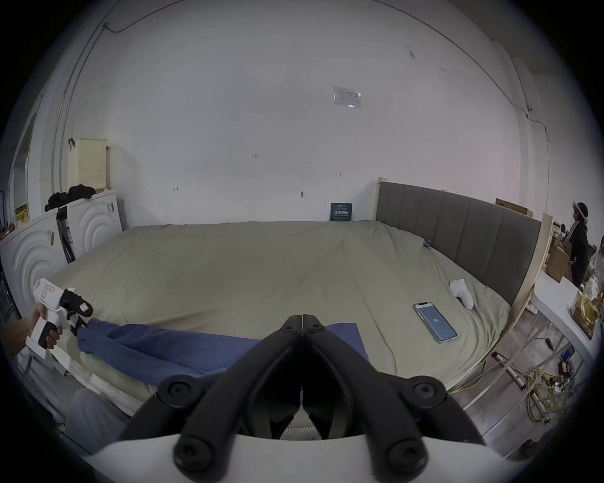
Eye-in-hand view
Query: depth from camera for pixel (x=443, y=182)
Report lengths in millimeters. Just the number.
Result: 1382
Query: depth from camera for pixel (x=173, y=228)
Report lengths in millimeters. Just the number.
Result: 1017
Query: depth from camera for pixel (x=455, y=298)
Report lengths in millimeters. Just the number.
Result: 413
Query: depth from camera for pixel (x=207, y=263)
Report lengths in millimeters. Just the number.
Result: 604
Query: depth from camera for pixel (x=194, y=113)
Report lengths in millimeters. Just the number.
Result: 938
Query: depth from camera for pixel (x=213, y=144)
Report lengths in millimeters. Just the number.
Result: 1052
